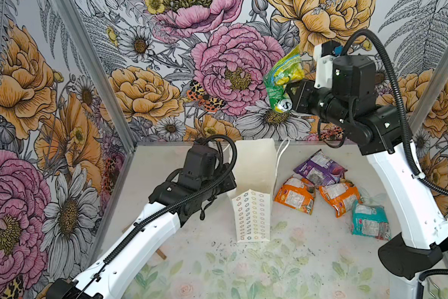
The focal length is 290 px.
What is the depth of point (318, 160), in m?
1.081
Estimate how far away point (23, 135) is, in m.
0.697
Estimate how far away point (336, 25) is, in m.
0.904
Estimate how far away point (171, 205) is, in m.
0.525
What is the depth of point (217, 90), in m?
1.075
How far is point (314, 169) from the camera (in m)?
1.070
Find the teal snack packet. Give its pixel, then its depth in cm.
(365, 221), 95.0 cm
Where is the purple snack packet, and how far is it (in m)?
(320, 169), 1.054 m
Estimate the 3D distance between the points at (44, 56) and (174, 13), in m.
0.377
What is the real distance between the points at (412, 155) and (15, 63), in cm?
87.5
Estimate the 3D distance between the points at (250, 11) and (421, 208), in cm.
73.8
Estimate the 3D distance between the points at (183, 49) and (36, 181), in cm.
58.2
